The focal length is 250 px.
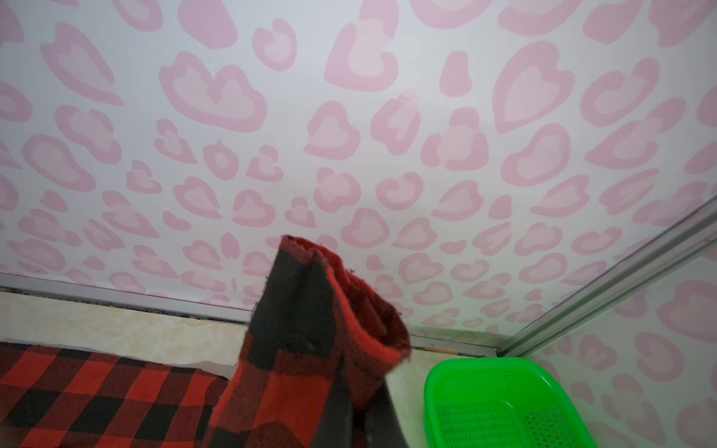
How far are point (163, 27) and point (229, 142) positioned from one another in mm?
102

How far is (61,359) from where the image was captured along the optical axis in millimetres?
368

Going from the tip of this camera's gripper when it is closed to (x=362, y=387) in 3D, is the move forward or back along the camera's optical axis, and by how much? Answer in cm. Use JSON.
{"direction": "back", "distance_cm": 2.7}

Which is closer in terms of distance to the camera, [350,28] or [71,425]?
[350,28]

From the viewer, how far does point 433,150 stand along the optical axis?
0.936 feet

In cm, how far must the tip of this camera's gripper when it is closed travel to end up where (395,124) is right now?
23.5

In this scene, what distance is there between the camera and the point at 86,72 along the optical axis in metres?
0.24

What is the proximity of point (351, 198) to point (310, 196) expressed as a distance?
0.05 m

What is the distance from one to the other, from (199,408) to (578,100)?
589 mm

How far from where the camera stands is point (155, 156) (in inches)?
11.69

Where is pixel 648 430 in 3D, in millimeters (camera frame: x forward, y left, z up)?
(348, -408, -268)

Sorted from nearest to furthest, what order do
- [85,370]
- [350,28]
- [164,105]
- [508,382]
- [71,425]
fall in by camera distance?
[350,28] → [164,105] → [71,425] → [85,370] → [508,382]

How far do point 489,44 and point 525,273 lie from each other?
33.6 centimetres

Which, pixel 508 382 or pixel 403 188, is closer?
pixel 403 188

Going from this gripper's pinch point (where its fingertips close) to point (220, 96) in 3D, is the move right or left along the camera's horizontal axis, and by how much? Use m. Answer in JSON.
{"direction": "left", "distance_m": 0.137}

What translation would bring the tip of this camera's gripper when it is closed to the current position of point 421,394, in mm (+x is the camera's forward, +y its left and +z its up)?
(367, -120, -241)

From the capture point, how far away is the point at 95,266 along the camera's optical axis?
42.5 cm

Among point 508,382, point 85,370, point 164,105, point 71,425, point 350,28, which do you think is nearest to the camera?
point 350,28

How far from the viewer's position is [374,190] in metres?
0.32

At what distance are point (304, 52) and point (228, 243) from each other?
10.97 inches

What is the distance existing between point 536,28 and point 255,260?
43.2 centimetres

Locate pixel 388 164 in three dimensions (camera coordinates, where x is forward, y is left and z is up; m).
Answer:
(0.298, -0.038, 0.067)

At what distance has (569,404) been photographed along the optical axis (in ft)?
1.36

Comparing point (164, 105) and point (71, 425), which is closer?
point (164, 105)

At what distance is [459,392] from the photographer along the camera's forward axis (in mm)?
450

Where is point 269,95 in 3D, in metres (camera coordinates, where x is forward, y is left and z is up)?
(0.253, 0.087, 0.123)

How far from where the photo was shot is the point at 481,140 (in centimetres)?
27.6
